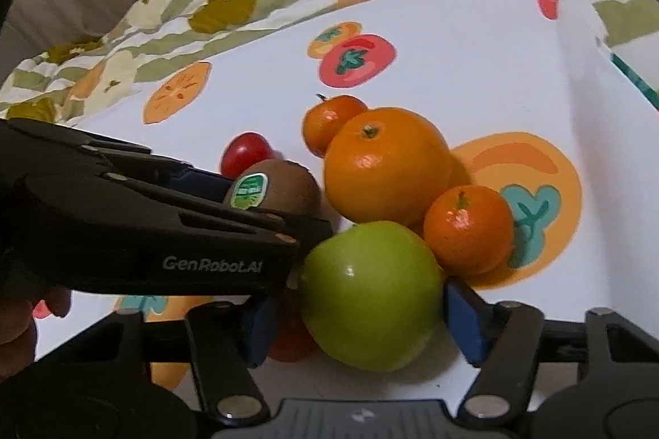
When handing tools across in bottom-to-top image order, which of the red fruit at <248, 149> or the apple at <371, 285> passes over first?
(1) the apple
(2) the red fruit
1
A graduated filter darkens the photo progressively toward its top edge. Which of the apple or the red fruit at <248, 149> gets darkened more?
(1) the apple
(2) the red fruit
2
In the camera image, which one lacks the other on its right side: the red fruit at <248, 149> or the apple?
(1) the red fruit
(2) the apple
2
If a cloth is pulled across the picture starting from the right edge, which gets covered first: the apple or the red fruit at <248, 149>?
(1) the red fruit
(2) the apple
2
